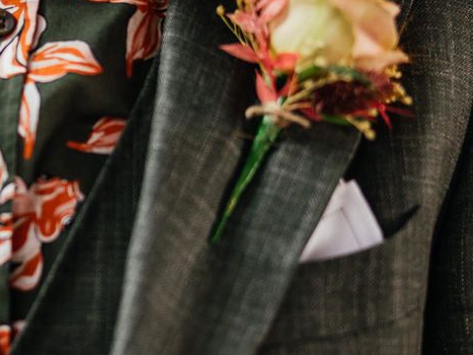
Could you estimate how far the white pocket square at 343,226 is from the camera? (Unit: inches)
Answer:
about 23.7 inches
